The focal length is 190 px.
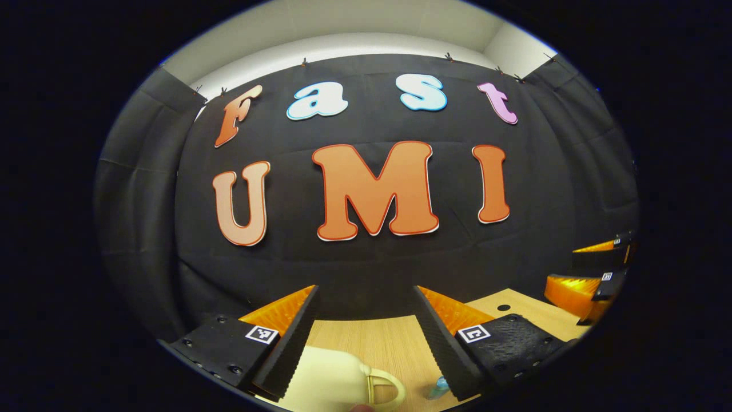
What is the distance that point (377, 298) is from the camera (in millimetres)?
523

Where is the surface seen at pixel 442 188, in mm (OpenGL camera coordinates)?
(232, 66, -507)

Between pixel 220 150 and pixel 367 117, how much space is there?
60.0 cm

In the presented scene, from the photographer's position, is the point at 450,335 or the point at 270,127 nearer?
the point at 450,335

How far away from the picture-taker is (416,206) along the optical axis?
0.499 meters

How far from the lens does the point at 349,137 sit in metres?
0.514

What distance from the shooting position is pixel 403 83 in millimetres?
519

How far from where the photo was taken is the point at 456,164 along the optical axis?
0.508 meters

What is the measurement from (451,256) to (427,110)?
0.561m

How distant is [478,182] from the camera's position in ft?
1.661

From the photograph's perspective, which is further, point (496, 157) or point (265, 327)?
point (496, 157)

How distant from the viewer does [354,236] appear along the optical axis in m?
0.498

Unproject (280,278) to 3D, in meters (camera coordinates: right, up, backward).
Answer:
(-0.287, -0.272, -0.520)

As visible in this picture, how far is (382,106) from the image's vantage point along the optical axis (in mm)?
521

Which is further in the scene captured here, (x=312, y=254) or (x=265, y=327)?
(x=312, y=254)

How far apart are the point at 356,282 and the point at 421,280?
0.206 meters

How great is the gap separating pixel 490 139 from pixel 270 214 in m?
0.827

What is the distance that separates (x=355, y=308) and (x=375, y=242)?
0.278 metres

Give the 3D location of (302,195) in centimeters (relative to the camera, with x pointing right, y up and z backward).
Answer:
(-18.8, 4.0, -51.2)

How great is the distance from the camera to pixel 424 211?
1.639ft

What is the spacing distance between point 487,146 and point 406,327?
2.474 ft
